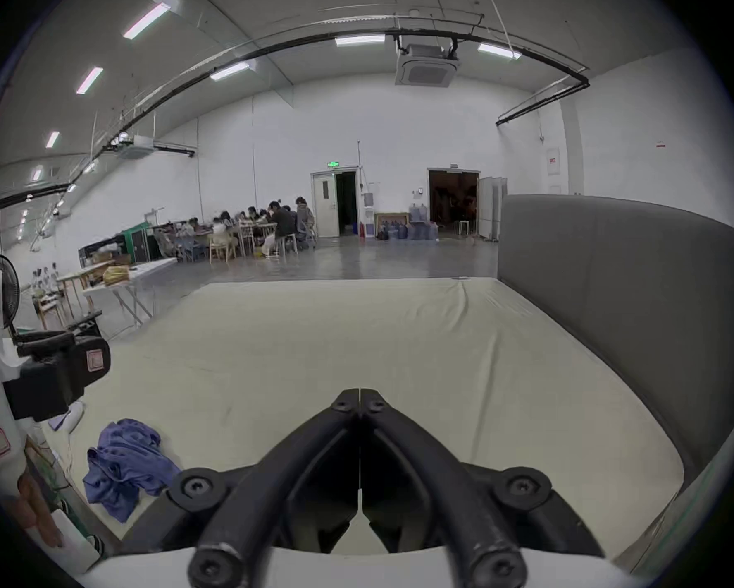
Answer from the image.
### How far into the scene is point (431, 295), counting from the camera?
3.6 feet

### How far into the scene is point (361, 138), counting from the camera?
19.3 feet

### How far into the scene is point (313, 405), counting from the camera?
1.6 feet

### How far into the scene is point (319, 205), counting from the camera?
21.9 feet

